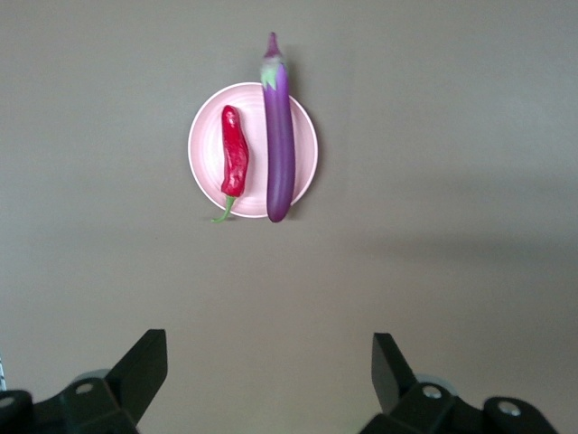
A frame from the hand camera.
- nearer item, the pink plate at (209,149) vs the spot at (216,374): pink plate at (209,149)
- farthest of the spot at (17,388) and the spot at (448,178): spot at (17,388)
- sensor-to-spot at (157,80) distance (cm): 54.5
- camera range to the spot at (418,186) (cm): 51.6
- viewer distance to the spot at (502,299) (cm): 53.1
